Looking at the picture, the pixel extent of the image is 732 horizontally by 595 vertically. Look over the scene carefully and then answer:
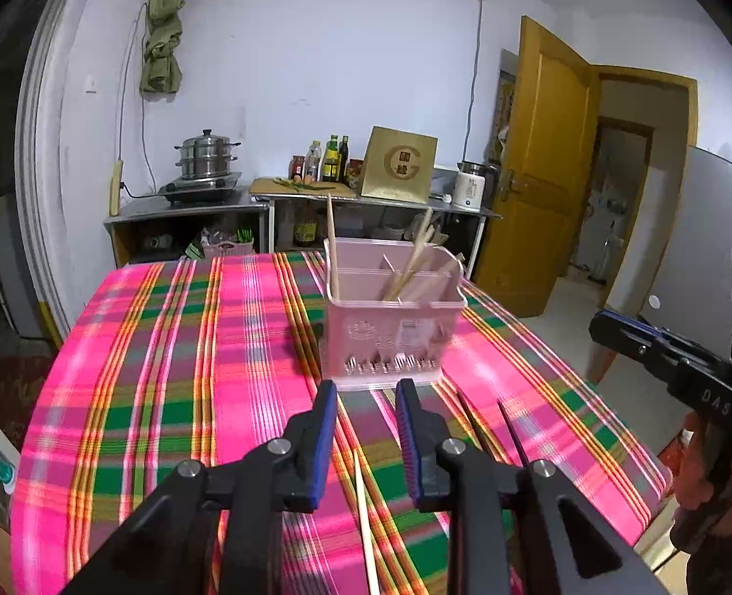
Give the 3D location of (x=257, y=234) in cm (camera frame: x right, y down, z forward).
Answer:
(-45.2, -26.3, 118.3)

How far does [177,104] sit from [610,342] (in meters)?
1.777

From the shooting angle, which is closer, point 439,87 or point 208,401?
point 208,401

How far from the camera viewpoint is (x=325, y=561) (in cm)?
15.6

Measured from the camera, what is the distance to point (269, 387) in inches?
12.00

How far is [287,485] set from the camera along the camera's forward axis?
0.211 feet

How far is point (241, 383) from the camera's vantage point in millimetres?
302

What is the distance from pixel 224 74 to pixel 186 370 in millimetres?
1532

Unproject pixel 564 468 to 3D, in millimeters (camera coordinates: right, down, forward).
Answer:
(218, 183, 236)

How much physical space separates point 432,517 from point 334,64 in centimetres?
174.1

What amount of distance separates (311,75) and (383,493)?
1.671 meters

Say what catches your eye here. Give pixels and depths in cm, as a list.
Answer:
- metal counter (249,203): 105.7 cm
- brown box (398,170): 116.7 cm
- steamer pot (204,160): 103.3 cm
- yellow door (541,170): 139.8 cm
- plaid tablecloth (182,366): 30.5 cm
- kettle (470,189): 127.9 cm

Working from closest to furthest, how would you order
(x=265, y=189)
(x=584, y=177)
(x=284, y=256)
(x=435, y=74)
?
(x=284, y=256) → (x=265, y=189) → (x=435, y=74) → (x=584, y=177)

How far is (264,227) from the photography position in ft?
3.718

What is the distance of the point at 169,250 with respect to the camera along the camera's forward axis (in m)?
1.123

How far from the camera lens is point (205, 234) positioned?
1119mm

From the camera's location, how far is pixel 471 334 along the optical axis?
17.55 inches

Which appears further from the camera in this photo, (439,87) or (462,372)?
(439,87)
